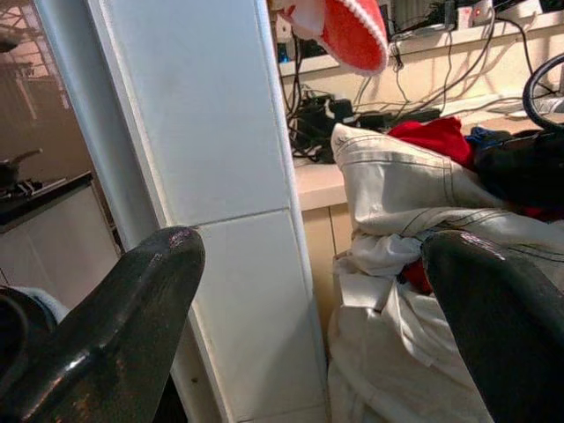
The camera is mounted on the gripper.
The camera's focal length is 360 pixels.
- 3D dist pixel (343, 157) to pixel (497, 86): 90.0 cm.
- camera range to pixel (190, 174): 33.2 cm.
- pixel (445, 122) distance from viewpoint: 35.8 cm.
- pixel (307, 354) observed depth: 41.2 cm.
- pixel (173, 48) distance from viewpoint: 30.0 cm.
